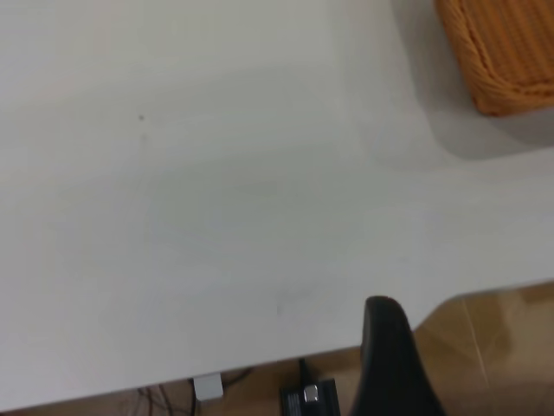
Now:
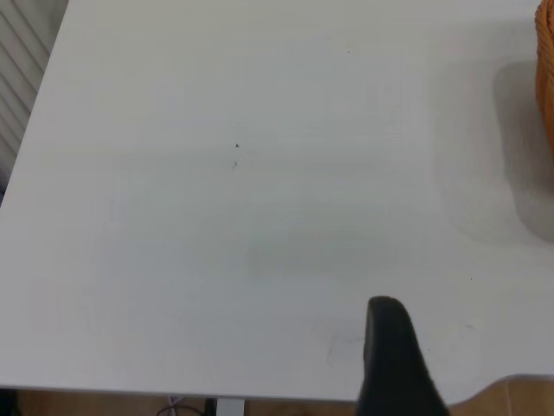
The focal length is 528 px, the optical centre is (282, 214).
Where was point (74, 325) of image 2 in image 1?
[15, 344]
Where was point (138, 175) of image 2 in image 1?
[43, 172]
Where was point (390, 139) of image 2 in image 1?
[299, 82]
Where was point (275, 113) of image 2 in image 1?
[175, 75]
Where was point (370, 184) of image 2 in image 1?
[288, 133]
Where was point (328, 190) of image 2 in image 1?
[246, 148]
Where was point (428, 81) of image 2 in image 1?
[327, 11]
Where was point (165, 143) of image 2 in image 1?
[63, 130]
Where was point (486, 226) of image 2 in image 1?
[406, 154]
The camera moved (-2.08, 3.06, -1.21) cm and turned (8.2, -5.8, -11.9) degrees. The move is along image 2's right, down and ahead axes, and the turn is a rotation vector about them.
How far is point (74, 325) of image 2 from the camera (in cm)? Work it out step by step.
Same point in image 1: (15, 344)
Lens distortion: small
With the camera's turn undone = (15, 344) rotated by (-8.2, 5.8, 11.9) degrees = (42, 366)
Disparity in y = 366 − 325 = 41 px
Pixels from centre = 366 − 214 = 152 px
Depth = (focal length × move down − pixels from centre × move ahead) ÷ disparity = (528 × 3.06 − 152 × (-1.21)) ÷ 41 = (1615.68 − (-183.92)) ÷ 41 = 1799.6 ÷ 41 = 43.9 cm
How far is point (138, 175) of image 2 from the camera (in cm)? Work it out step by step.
Same point in image 1: (43, 172)
Lens distortion: small
With the camera's turn undone = (43, 172) rotated by (-8.2, 5.8, 11.9) degrees = (111, 207)
Disparity in y = 207 − 175 = 32 px
Pixels from centre = 207 − 214 = -7 px
Depth = (focal length × move down − pixels from centre × move ahead) ÷ disparity = (528 × 3.06 − (-7) × (-1.21)) ÷ 32 = (1615.68 − 8.47) ÷ 32 = 1607.21 ÷ 32 = 50.2 cm
